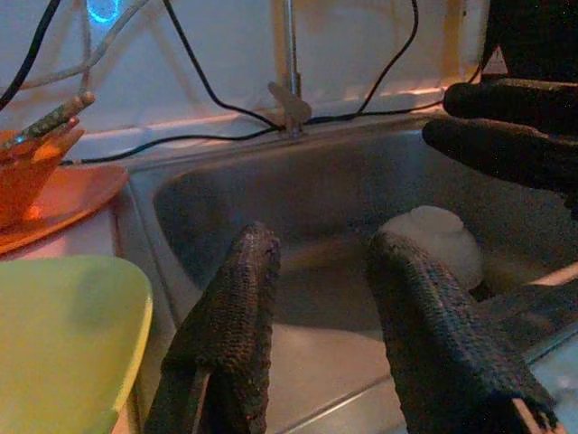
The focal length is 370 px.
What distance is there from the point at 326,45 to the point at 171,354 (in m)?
0.593

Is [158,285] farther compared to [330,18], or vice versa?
[330,18]

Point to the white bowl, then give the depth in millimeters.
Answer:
[440, 238], 484 millimeters

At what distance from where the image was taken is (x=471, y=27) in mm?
663

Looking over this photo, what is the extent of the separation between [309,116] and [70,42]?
0.301m

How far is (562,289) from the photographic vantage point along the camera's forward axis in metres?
0.182

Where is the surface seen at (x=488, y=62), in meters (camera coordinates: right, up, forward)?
(0.395, 0.319, 0.705)

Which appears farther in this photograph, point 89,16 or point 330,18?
point 330,18

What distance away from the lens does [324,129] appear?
1.858ft

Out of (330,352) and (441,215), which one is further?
(441,215)

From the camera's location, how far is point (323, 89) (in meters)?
0.598

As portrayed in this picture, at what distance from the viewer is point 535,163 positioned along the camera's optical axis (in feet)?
0.496

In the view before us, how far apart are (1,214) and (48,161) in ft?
0.167

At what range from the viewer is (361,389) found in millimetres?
135

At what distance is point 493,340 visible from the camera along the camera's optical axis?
0.060 meters

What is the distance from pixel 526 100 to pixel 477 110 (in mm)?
23

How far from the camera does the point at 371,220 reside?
1.896ft

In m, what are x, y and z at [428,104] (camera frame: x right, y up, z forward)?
(0.267, 0.228, 0.686)
